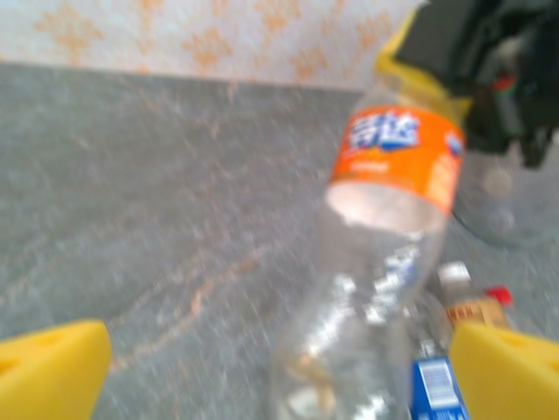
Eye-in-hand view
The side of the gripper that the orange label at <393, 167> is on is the right.
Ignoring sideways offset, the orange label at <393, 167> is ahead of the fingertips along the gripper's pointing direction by 99 millimeters.
